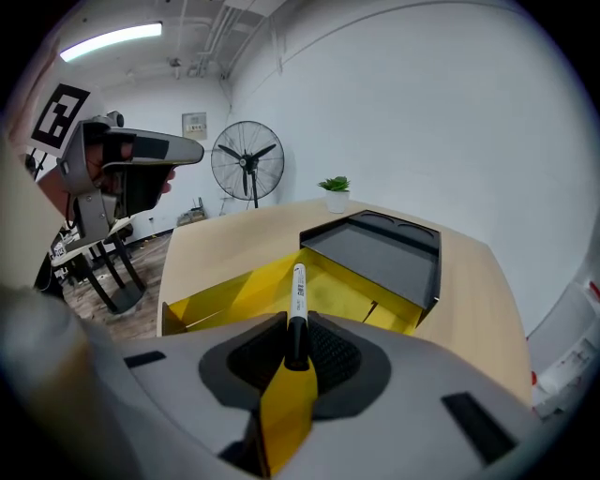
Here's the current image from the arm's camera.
The camera's distance to the spot at pixel (207, 253) comes out to 12 inches.
Checking the spot at pixel (241, 157) against the spot at pixel (413, 144), the farther from the camera turns out to be the spot at pixel (241, 157).
The estimated distance from the spot at pixel (241, 157) to the spot at pixel (306, 160) is 24 inches.
The camera's distance to the spot at pixel (217, 184) comes out to 93 inches.
Measured from the camera, the spot at pixel (216, 176) is 48 inches away.
The estimated distance from the spot at pixel (413, 144) to the spot at pixel (217, 184) is 114 inches.
The depth at the spot at pixel (306, 160) is 43 inches.
